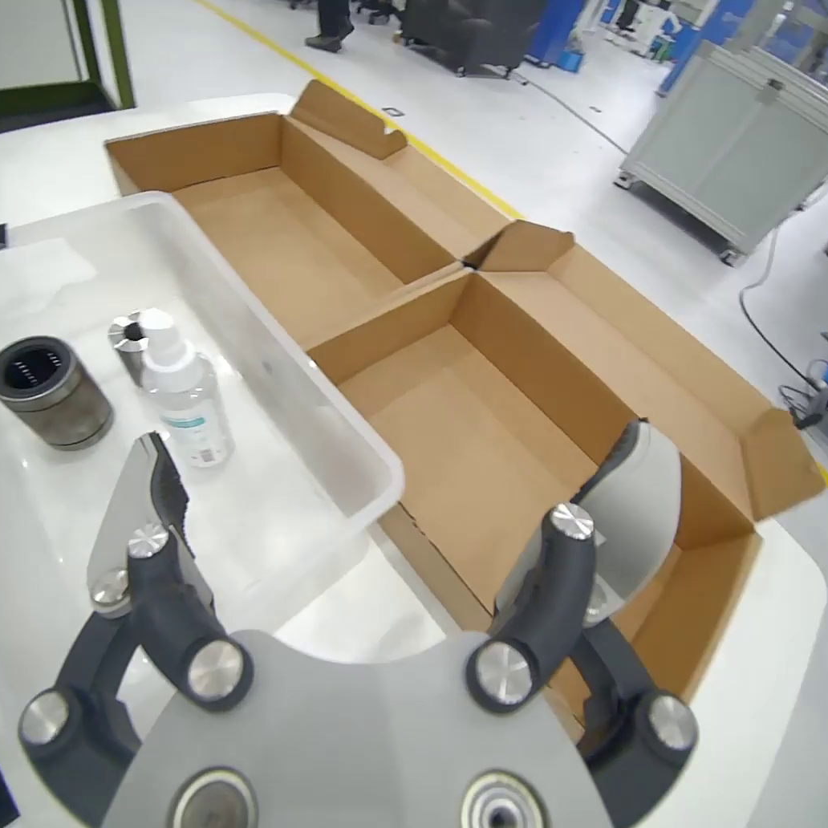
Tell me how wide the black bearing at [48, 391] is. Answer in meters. About 0.050 meters.
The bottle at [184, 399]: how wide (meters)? About 0.039 meters.
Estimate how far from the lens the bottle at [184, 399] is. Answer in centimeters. About 21.4 centimeters.
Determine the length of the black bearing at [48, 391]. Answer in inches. About 3.2 inches.
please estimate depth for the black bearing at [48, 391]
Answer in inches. About 8.9 inches.
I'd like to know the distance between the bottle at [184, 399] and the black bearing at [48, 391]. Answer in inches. About 3.6 inches.
